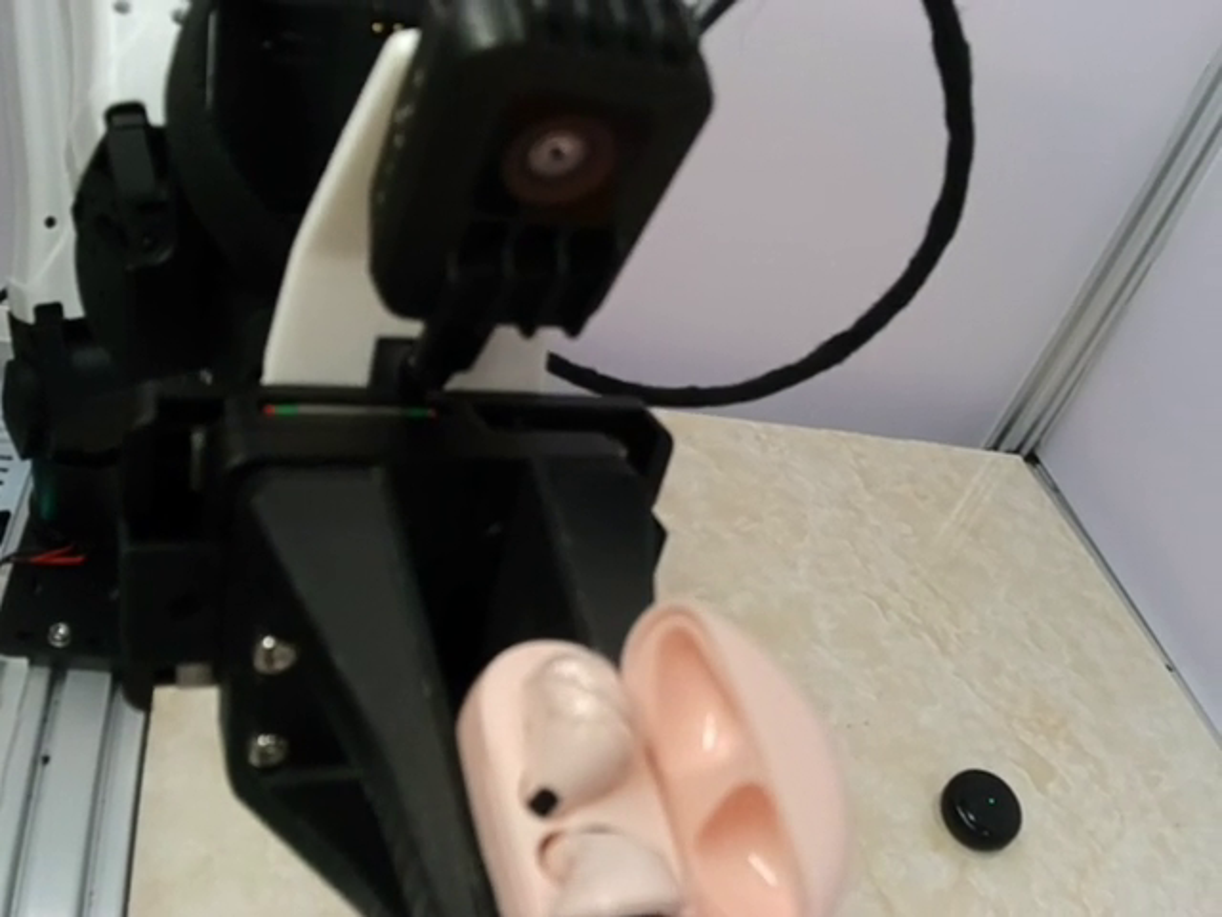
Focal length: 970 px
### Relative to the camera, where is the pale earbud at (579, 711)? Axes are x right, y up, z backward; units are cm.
(-0.2, -2.8, -10.8)

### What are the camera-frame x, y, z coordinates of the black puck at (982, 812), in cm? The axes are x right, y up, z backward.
(21.1, -19.6, -50.2)

